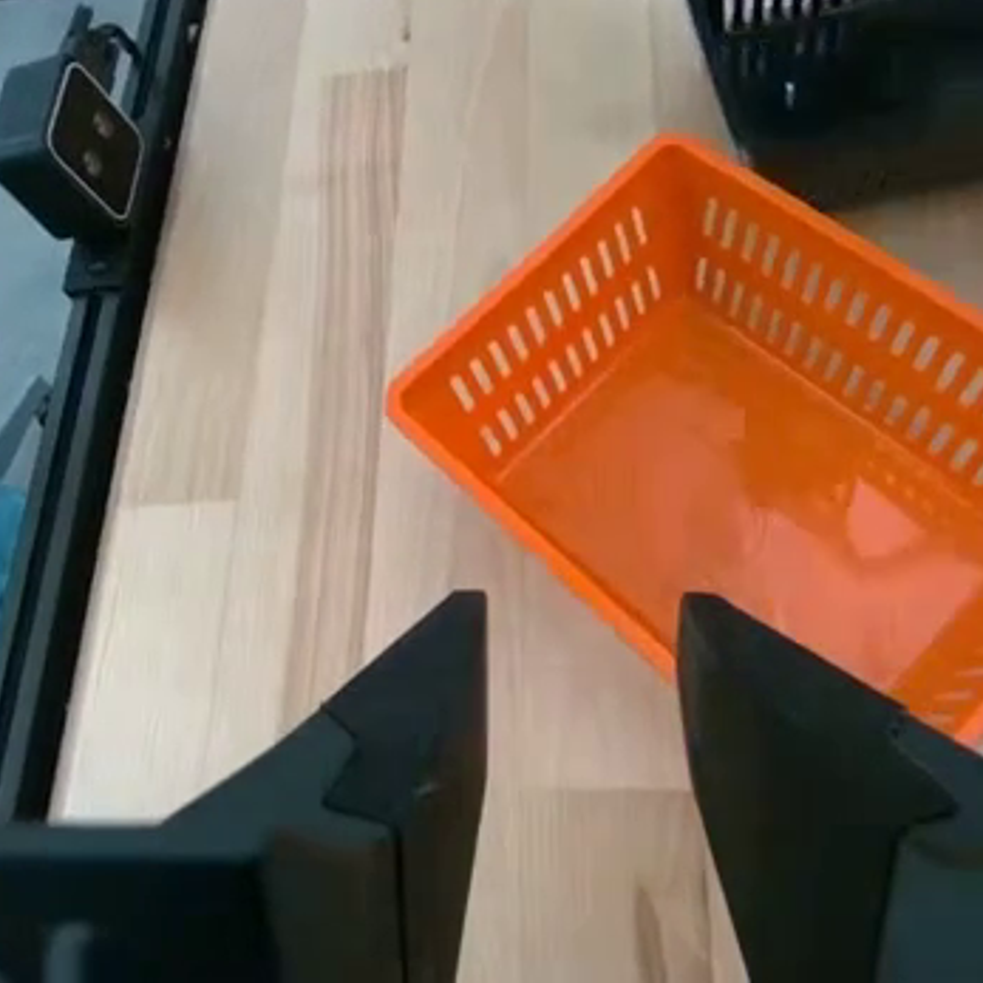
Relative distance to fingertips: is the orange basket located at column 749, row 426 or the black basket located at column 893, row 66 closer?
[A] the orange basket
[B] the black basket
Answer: A
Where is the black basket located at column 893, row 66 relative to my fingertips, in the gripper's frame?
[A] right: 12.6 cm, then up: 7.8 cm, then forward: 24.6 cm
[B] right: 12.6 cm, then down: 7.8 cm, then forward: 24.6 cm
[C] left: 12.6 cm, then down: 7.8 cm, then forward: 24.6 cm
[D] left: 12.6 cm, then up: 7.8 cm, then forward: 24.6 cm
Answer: A
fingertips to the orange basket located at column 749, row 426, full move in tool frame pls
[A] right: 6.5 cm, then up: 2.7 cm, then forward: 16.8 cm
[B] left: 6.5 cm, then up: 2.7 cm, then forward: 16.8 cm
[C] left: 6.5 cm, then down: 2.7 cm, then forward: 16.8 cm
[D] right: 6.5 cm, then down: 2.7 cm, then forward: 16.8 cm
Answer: D
